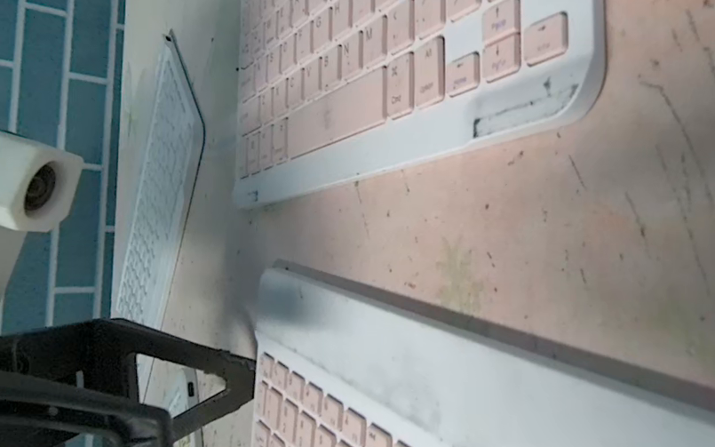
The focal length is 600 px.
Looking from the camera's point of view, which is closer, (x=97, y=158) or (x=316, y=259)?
(x=316, y=259)

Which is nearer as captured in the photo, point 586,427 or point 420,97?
point 586,427

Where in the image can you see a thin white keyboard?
[156,192]

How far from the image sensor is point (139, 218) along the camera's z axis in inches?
22.91

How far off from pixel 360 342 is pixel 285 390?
0.234 ft

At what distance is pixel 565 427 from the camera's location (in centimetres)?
13.2

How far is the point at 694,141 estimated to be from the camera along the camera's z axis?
0.106m

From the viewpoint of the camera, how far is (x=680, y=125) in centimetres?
10.9

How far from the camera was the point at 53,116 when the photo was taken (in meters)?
0.716

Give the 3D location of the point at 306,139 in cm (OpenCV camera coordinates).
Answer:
(-1.9, -3.4, 26.9)

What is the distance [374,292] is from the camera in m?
0.216

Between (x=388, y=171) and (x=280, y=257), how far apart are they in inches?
3.86

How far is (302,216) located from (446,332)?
11.7cm

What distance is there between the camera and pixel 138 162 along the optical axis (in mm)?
599

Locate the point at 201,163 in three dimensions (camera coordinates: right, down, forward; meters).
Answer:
(-0.095, -0.037, 0.421)

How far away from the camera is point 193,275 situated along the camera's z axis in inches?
16.80

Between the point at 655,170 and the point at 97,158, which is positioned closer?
the point at 655,170

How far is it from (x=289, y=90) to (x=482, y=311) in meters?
0.161
